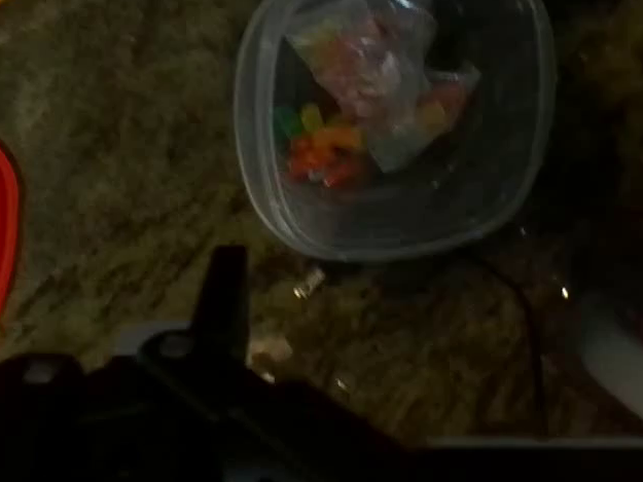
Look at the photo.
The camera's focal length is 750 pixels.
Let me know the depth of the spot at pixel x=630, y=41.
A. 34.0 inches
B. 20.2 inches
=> B
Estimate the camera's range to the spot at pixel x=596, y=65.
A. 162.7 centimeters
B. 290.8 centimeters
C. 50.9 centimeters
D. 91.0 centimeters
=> C
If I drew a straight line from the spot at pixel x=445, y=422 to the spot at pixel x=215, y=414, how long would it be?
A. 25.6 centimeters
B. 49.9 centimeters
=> B
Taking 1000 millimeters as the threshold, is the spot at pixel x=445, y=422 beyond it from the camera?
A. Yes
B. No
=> B
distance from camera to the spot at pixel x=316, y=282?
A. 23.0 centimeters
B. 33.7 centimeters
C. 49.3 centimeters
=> C
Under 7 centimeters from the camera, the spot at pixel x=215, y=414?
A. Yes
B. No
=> B
